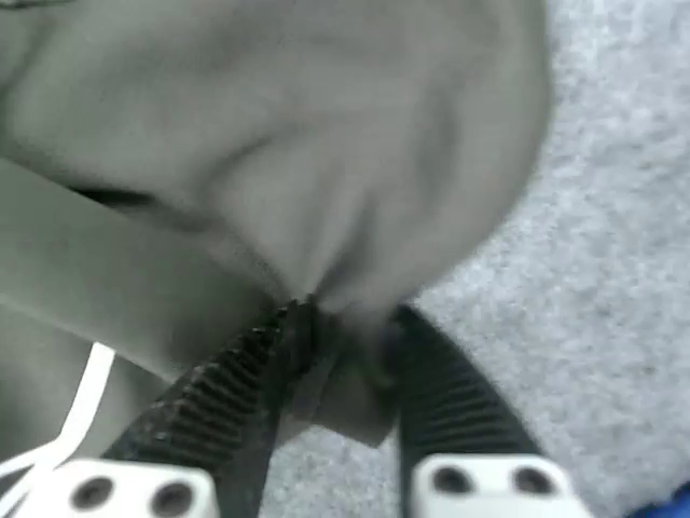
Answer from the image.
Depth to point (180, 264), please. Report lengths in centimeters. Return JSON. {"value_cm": 12.3}
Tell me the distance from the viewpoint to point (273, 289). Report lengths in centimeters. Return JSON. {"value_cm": 12.9}
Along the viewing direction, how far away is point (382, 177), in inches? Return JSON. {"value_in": 4.5}
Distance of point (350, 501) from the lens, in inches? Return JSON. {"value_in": 6.3}
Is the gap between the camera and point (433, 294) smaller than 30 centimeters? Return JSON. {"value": true}
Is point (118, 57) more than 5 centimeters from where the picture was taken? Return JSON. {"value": true}
